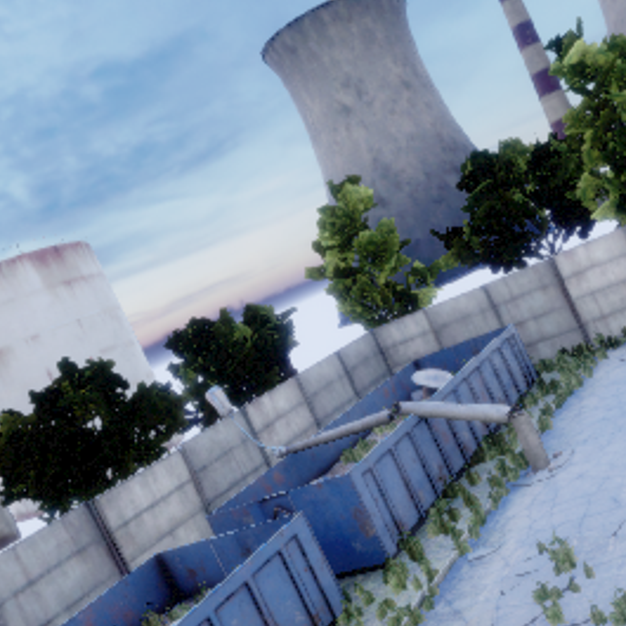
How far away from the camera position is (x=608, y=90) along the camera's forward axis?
27.5 m

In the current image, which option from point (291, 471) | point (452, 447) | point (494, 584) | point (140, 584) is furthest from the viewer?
point (291, 471)

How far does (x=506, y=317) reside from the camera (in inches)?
1121

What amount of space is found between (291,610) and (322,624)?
31.4 inches

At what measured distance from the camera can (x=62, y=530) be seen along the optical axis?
1925 centimetres

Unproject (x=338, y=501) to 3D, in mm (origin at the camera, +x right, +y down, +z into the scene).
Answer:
(688, 4084, 16549)

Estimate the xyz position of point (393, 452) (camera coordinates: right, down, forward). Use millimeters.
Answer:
(2002, 3268, 17719)

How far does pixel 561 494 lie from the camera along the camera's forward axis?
1552cm

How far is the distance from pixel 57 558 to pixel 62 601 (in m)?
0.95

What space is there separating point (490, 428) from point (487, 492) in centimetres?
411

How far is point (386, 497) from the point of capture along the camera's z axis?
1693cm

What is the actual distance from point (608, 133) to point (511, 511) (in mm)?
16515

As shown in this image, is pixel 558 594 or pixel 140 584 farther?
pixel 140 584

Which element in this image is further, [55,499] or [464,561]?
[55,499]

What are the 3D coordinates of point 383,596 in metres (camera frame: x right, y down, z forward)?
(1.52, 5.67, 15.17)

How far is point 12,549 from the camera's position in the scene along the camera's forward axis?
18.3 metres

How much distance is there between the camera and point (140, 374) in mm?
61225

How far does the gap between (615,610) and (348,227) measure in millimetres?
26069

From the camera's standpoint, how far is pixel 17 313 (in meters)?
56.8

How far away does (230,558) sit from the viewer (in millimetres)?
16291

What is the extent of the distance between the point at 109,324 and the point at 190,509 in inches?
1595

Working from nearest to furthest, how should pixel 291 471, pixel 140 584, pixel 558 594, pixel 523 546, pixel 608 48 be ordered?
pixel 558 594 < pixel 523 546 < pixel 140 584 < pixel 291 471 < pixel 608 48

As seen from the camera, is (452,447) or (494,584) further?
(452,447)
